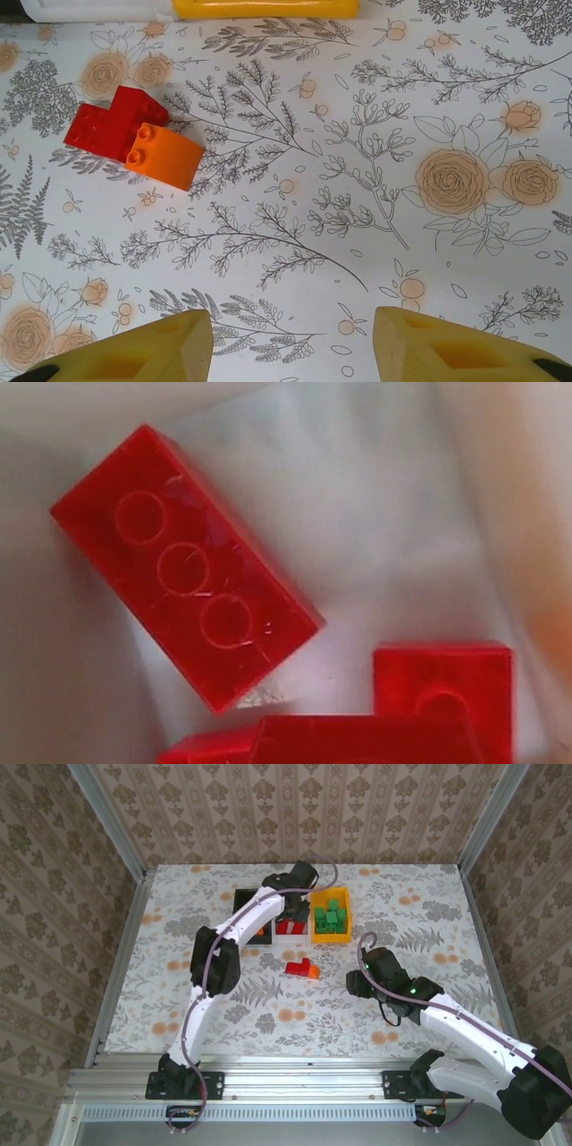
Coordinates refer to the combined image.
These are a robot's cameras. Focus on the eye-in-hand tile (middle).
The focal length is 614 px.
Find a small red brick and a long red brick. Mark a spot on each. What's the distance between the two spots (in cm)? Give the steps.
Small red brick: at (443, 685), depth ≈ 13.8 cm
Long red brick: at (189, 564), depth ≈ 14.5 cm
Gap in the image plane ≈ 6.5 cm
Depth gap = 14.5 - 13.8 = 0.7 cm
Total distance = √(gap in the image plane² + depth gap²) = √(6.5² + 0.7²) = 6.5 cm
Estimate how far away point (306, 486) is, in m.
0.166
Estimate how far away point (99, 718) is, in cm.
13.7
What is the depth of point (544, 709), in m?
0.158
